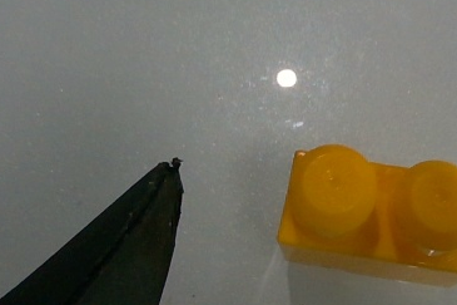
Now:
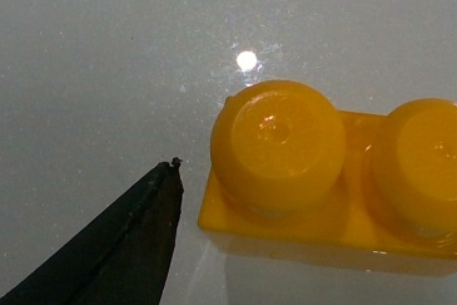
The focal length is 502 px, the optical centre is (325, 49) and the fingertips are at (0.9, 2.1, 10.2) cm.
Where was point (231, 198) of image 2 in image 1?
[299, 223]
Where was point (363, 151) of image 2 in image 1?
[390, 193]
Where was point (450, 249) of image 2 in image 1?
[448, 264]
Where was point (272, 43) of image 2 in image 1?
[325, 96]
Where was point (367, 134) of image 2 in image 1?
[393, 181]
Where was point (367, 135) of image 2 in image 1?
[393, 181]
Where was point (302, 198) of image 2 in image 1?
[348, 226]
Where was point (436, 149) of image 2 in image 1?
[436, 197]
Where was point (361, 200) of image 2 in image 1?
[387, 227]
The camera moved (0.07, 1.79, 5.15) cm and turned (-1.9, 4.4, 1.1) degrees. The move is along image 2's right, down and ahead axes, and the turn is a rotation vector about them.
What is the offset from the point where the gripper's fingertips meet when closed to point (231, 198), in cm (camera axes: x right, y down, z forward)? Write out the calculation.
In image 1: (299, 223)
Lens distortion: small
Without the rotation = (299, 223) rotated by (1.9, -4.4, -1.1) degrees = (264, 206)
Disparity in x = 264 − 231 = 33 px
Pixels from centre = 264 − 325 = -61 px
Depth = (focal length × move right − pixels from centre × move ahead) ÷ disparity = (502 × 0.07 − (-61) × 5.15) ÷ 33 = (35.14 − (-314.15)) ÷ 33 = 349.29 ÷ 33 = 10.6 cm
Right of the camera = (x − centre x) × depth ÷ focal length = (231 − 325) × 10.6 ÷ 502 = -2.0 cm
Down from the camera = (y − centre y) × depth ÷ focal length = (198 − 49) × 10.6 ÷ 502 = 3.1 cm
From the fingertips = (right, down, depth) − fingertips = (-2.0, 3.1, 10.6) − (0.9, 2.1, 10.2) = (-2.9, 1.0, 0.4) cm
Between the fingers? maybe
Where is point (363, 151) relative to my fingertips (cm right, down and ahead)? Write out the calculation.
In image 1: (390, 193)
Lens distortion: small, but there's too little parallax to triangulate reliably
Estimated depth ≈ 10.8 cm
Right of the camera = (x − centre x) × depth ÷ focal length = (363 − 325) × 10.8 ÷ 502 = 0.8 cm
Down from the camera = (y − centre y) × depth ÷ focal length = (151 − 49) × 10.8 ÷ 502 = 2.2 cm
From the fingertips = (right, down, depth) − fingertips = (0.8, 2.2, 10.8) − (0.9, 2.1, 10.2) = (-0.1, 0.1, 0.6) cm
Between the fingers? maybe
